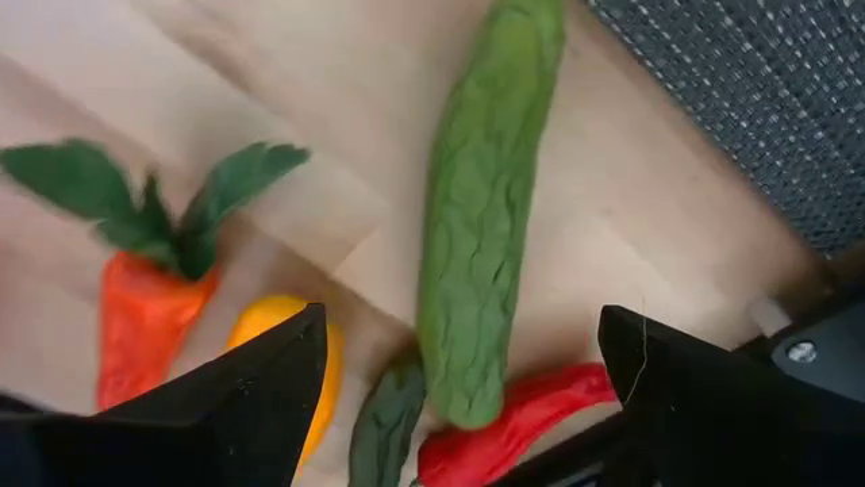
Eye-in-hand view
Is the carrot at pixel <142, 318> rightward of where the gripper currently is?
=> no
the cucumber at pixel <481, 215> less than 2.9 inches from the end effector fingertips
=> yes
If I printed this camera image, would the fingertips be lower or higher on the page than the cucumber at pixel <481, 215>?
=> lower
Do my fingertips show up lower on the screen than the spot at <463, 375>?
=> no
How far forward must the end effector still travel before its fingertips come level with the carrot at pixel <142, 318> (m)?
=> roughly 0.041 meters
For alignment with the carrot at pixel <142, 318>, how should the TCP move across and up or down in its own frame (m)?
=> 0.113 meters to the left / 0.023 meters down
